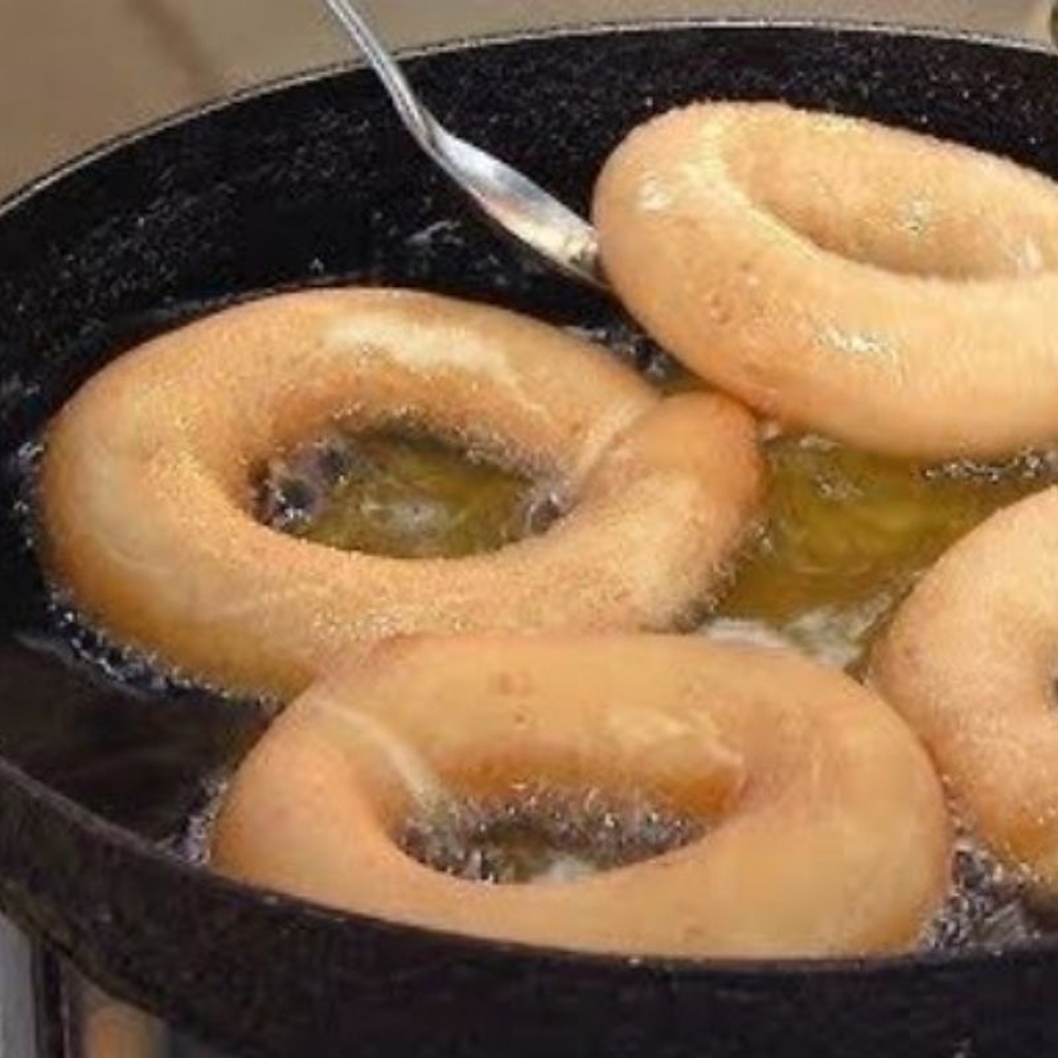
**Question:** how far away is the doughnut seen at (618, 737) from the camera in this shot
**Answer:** Approximately 66.6 cm

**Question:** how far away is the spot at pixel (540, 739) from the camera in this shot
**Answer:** Approximately 66.6 cm

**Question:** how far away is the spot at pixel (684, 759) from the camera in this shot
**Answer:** Approximately 66.5 cm

